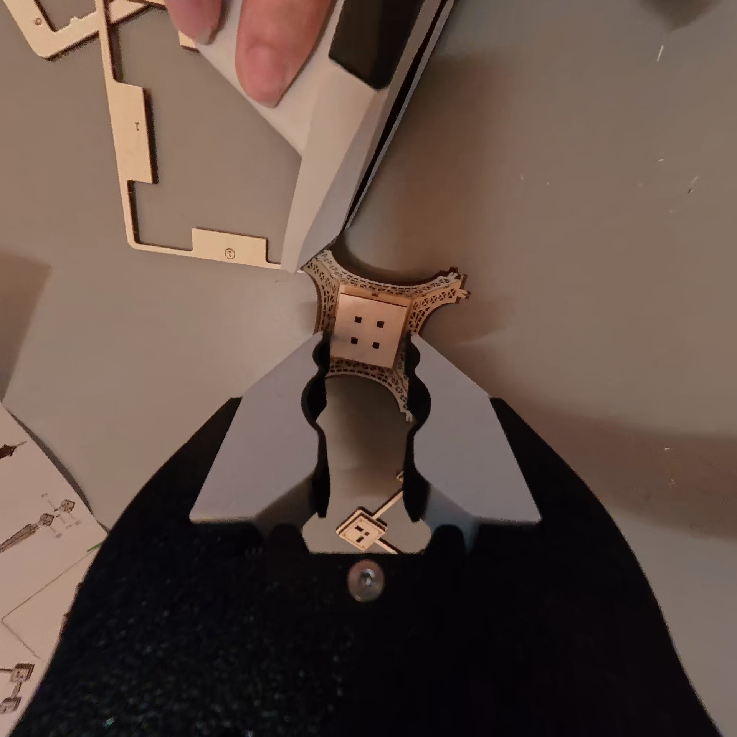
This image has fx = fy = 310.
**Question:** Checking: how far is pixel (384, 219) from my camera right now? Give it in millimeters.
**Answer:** 145mm

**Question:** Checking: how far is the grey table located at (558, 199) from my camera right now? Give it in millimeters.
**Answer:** 144mm

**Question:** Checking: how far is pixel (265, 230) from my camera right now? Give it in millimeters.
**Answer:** 144mm

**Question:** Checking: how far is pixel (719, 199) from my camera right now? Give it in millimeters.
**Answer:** 146mm

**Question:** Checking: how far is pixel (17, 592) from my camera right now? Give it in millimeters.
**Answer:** 167mm

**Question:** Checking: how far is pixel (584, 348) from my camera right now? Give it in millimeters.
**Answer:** 170mm

